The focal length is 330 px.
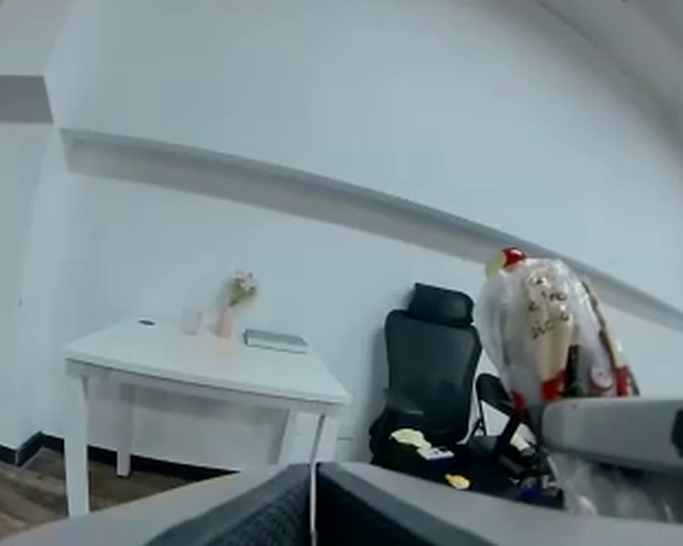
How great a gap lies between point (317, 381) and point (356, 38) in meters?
1.474

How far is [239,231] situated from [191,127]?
479 mm

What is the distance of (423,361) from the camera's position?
1482 mm

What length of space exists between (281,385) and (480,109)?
1588 mm

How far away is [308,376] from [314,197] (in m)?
0.826

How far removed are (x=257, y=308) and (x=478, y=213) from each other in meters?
1.128

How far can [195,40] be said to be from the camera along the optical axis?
3.904 feet

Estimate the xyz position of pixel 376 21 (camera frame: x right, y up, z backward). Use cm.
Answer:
(19.1, 120.7, -140.5)

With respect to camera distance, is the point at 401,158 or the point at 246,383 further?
the point at 401,158

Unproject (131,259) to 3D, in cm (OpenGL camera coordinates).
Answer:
(-90.7, 6.8, -128.1)

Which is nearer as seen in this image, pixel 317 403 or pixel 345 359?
pixel 317 403

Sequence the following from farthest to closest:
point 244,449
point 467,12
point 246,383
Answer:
1. point 467,12
2. point 244,449
3. point 246,383

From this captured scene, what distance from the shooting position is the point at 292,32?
4.261 ft

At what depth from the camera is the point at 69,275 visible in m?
1.200

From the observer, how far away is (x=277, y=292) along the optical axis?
1.453 m

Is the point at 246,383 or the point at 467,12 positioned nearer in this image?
the point at 246,383

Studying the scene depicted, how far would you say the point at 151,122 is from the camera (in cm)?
115.6

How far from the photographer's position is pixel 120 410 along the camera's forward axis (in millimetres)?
1244

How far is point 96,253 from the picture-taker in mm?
1236

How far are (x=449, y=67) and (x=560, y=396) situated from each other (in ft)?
5.892

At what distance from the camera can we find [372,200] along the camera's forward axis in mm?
1542

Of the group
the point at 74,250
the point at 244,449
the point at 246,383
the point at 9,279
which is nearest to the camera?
the point at 246,383

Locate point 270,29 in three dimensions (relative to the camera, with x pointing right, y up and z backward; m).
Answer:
(-0.286, 1.075, -1.273)
